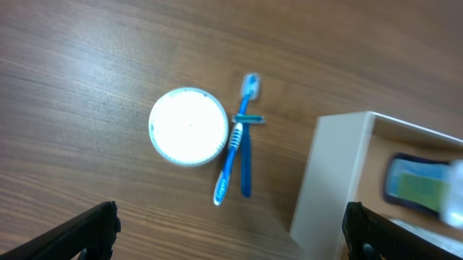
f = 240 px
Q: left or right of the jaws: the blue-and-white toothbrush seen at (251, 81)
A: Hmm, right.
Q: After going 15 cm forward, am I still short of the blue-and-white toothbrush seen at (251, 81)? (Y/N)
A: Y
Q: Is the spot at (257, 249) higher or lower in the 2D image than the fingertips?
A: In the 2D image, the spot at (257, 249) appears lower than the fingertips.
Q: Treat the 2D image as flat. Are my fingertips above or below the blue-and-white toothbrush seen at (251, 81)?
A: In the 2D image, the fingertips are below the blue-and-white toothbrush seen at (251, 81).
